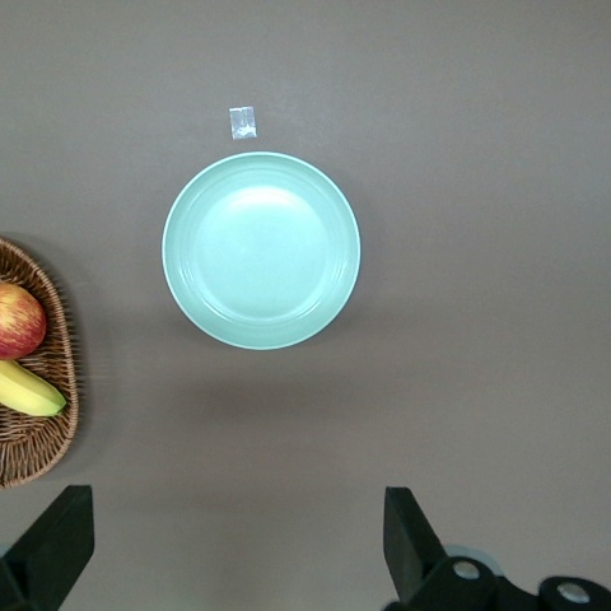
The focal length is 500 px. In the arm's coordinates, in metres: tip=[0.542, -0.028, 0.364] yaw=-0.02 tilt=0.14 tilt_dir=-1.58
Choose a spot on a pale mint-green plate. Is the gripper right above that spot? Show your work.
Pale mint-green plate: pixel (262, 241)
Where the gripper would land: (260, 293)
Gap right in the image ~ 0.004 m
Gap up in the image ~ 0.055 m
Image right, in the arm's axes = (cos(yaw), sin(yaw)) = (cos(-0.02), sin(-0.02)) = (1.000, -0.020)
Image up, in the arm's axes = (-sin(yaw), cos(yaw)) = (0.020, 1.000)
Move = gap right * image right + gap up * image up = 0.004 * (1.000, -0.020) + 0.055 * (0.020, 1.000) = (0.005, 0.055) m
Goal = tip + move = (0.542, -0.028) + (0.005, 0.055) = (0.547, 0.027) m
Distance to move = sqrt(0.005**2 + 0.055**2) = 0.055 m
Lined up (within 0.02 m)? 0.055 >= 0.02, so no
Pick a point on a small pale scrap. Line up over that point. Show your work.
Small pale scrap: pixel (243, 120)
Where the gripper would land: (260, 293)
Gap right in the image ~ -0.012 m
Gap up in the image ~ 0.175 m
Image right, in the arm's axes = (cos(yaw), sin(yaw)) = (cos(-0.02), sin(-0.02)) = (1.000, -0.020)
Image up, in the arm's axes = (-sin(yaw), cos(yaw)) = (0.020, 1.000)
Move = gap right * image right + gap up * image up = -0.012 * (1.000, -0.020) + 0.175 * (0.020, 1.000) = (-0.009, 0.175) m
Goal = tip + move = (0.542, -0.028) + (-0.009, 0.175) = (0.533, 0.147) m
Distance to move = sqrt((-0.009)**2 + 0.175**2) = 0.175 m
Lined up to begin with (within 0.02 m)? 0.175 >= 0.02, so no
